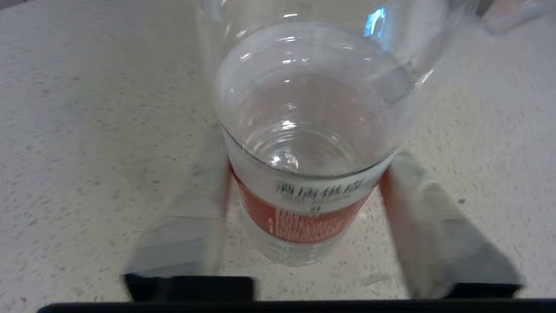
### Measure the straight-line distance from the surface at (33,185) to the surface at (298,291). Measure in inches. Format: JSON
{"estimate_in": 6.1}

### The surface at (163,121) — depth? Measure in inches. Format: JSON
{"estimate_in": 7.1}

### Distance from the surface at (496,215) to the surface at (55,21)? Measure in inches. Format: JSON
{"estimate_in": 13.5}

